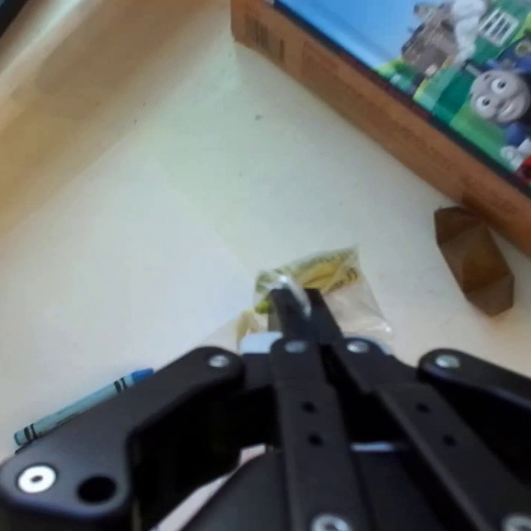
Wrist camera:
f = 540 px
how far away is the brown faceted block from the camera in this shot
~29.0 cm
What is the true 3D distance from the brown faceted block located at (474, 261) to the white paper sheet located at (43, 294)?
~25.3 cm
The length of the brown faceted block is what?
~6.3 cm
